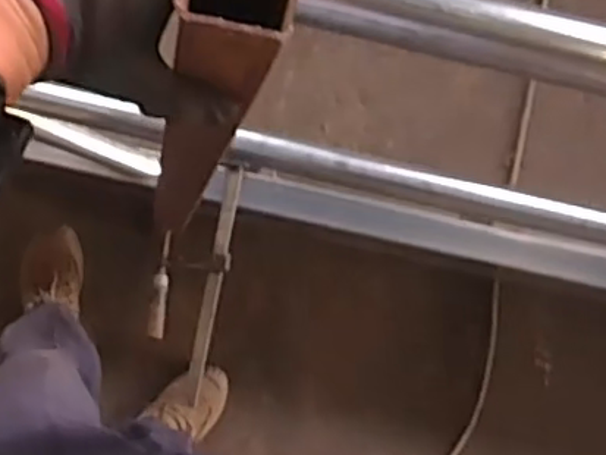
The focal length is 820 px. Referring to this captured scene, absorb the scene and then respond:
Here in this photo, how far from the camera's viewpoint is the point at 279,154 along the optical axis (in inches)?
35.27

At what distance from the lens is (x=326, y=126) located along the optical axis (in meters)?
1.439

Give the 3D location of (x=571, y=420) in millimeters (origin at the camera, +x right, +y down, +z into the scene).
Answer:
(445, 325, 1430)

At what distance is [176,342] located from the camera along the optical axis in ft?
4.225

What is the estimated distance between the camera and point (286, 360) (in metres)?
1.393

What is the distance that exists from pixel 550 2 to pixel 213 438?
3.149 feet

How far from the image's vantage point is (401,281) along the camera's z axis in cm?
143.4

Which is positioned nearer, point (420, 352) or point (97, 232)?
point (97, 232)

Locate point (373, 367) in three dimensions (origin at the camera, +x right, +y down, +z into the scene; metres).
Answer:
(0.118, 0.239, 1.416)

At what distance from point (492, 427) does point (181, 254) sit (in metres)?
0.634

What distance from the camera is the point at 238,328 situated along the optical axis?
1.385 m

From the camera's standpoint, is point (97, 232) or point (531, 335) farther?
point (531, 335)

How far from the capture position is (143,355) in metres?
1.292

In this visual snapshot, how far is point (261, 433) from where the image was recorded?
1.364 m

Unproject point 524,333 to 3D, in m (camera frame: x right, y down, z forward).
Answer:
(0.371, 0.182, 1.445)

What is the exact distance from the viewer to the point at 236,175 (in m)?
1.170

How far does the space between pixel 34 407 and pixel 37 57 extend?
1.323 feet

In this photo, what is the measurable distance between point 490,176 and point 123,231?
642 mm

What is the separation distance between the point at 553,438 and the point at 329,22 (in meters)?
1.145

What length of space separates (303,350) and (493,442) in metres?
0.356
